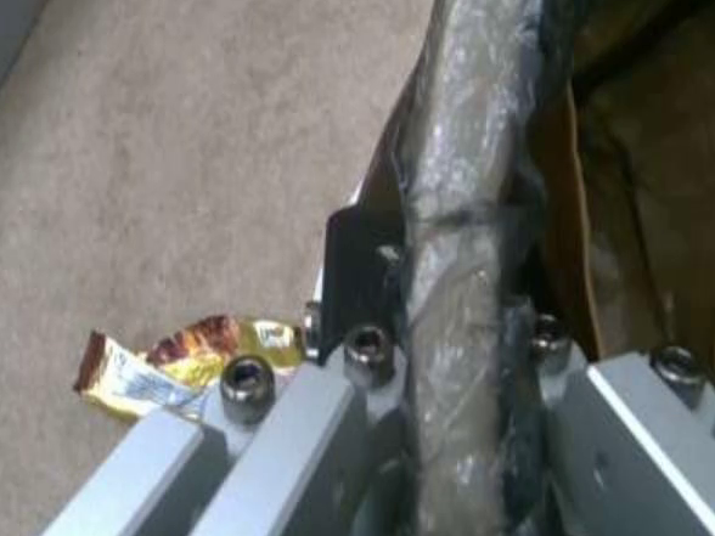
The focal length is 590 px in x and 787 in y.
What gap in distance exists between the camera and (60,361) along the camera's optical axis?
1.765 feet

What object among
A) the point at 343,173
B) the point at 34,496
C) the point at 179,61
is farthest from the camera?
the point at 179,61

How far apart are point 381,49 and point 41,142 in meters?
0.384

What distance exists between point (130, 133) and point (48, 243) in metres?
0.122

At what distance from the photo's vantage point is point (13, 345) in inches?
21.66

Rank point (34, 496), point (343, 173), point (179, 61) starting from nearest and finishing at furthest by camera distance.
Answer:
point (34, 496) → point (343, 173) → point (179, 61)

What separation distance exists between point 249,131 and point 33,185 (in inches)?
9.33

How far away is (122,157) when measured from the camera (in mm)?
631

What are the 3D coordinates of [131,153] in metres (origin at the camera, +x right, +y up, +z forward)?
(-0.239, 0.091, 0.631)

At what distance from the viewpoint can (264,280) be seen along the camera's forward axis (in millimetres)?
544

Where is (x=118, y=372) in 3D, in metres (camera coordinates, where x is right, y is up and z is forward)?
(-0.190, -0.062, 0.480)

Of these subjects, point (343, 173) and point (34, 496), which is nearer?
point (34, 496)

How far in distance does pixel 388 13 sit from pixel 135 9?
32.2cm

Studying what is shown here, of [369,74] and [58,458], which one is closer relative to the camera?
[58,458]

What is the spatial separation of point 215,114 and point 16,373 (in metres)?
0.268

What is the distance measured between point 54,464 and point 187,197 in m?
0.215

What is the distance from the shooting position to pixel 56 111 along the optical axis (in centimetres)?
67.4

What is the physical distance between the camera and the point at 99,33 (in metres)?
0.723

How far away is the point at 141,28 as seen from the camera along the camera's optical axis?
71.8cm

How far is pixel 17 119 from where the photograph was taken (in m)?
0.677

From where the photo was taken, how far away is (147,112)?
0.655 m

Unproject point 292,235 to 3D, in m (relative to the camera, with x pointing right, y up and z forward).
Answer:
(-0.060, 0.023, 0.561)

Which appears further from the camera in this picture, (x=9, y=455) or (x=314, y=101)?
(x=314, y=101)
